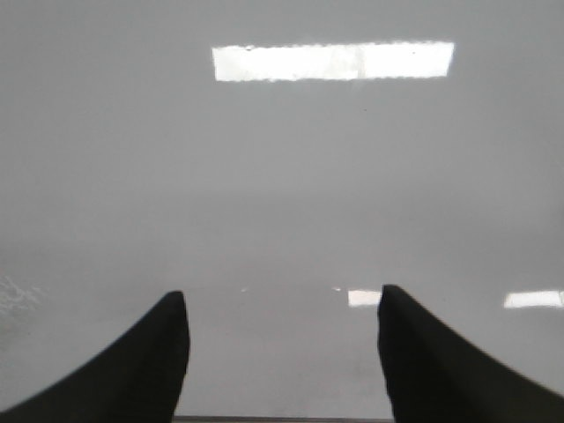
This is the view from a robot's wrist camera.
- distance camera the surface at [453, 136]
No need to be exact.
- 328 mm.
- the camera and the surface at [519, 285] more than 500 mm apart? True or false?
- False.
- Kindly provide the distance between the surface at [235, 300] and the surface at [227, 108]. No need to be exact.
- 145 mm.
- What distance is the surface at [488, 227] from the camera at? No need to be exact.
- 320 mm.
